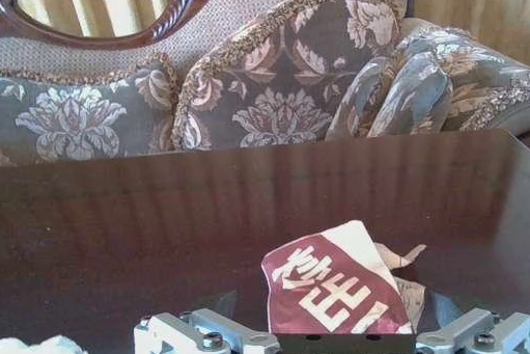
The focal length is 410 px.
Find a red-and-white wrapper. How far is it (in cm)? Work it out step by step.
Position in the image: (331, 282)
Endpoints: (270, 289), (391, 275)
Size in the image = sqrt((391 - 270)**2 + (289 - 275)**2) = 122 px
Real size ~ 8.0 cm
Distance from the camera = focal length * real size / size in the image = 410 * 8.0 / 122 = 26.9 cm
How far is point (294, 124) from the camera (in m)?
1.30
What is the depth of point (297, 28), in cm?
121.9
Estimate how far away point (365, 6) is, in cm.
120.9
